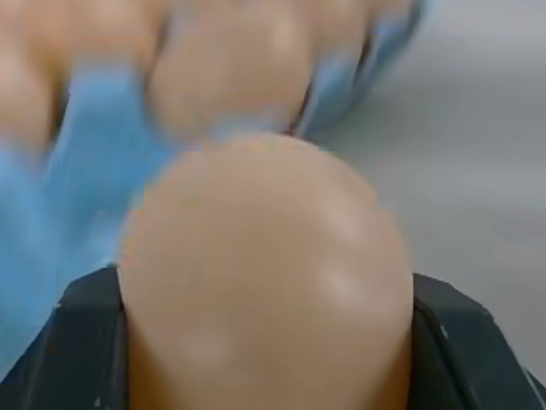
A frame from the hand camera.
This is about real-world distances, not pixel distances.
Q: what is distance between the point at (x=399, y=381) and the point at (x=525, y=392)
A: 1.5 cm
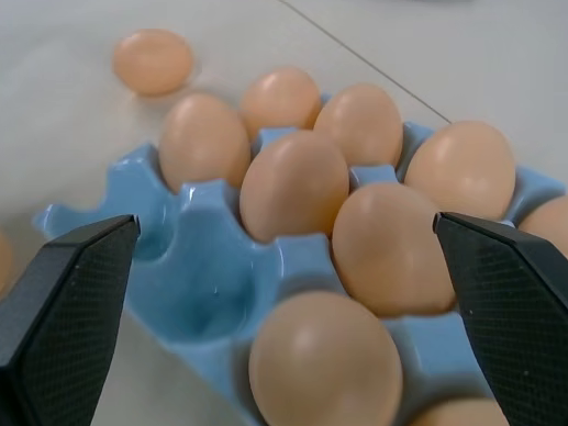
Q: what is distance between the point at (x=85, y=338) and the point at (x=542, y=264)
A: 7.6 cm
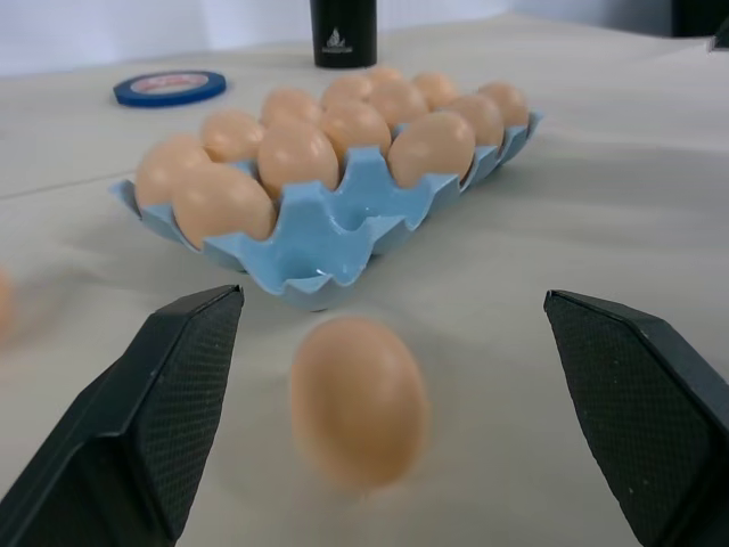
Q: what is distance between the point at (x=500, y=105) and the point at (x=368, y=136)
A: 9.8 cm
